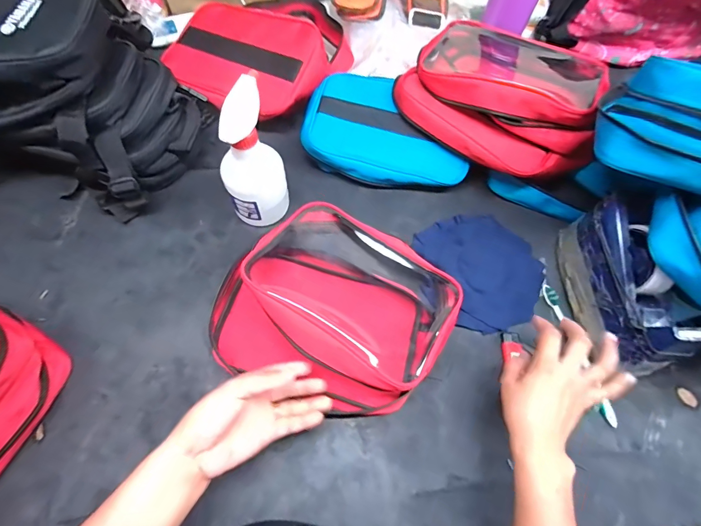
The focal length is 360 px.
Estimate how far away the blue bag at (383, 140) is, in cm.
56.1
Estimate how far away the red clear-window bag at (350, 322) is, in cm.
44.0
